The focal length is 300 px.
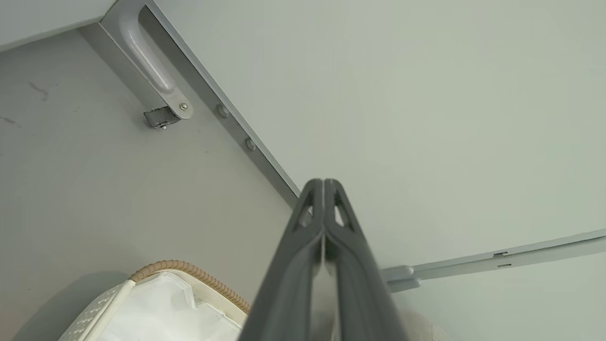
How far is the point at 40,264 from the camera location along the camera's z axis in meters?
0.387

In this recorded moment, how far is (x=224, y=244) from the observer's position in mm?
641

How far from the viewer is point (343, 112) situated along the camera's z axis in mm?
626

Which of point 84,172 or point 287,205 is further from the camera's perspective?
point 287,205

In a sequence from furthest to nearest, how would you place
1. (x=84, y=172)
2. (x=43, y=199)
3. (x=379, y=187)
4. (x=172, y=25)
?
1. (x=379, y=187)
2. (x=172, y=25)
3. (x=84, y=172)
4. (x=43, y=199)

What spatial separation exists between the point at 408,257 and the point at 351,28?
0.652 meters

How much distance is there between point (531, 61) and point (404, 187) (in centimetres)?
35.4

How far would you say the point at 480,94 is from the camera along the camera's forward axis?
0.534m

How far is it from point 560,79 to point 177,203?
738 mm

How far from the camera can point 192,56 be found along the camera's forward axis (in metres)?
0.637

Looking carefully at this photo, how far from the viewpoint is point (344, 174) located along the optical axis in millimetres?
725

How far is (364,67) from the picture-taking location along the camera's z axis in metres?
0.558

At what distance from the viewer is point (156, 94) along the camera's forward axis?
57.0 centimetres

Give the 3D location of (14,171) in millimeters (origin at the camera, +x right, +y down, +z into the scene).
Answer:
(-390, 2, 396)

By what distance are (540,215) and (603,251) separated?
0.720 feet

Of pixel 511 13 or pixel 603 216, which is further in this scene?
pixel 603 216

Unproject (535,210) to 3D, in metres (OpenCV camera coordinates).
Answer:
(0.550, 0.094, 0.658)

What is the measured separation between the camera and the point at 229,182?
0.712 m

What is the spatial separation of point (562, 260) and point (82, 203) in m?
1.080

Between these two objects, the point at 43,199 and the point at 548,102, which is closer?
the point at 43,199

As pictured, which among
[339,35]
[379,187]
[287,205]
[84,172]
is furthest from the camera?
[287,205]

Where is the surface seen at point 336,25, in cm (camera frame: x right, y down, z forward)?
(6.2, -26.3, 52.5)

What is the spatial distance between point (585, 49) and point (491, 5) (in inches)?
6.95
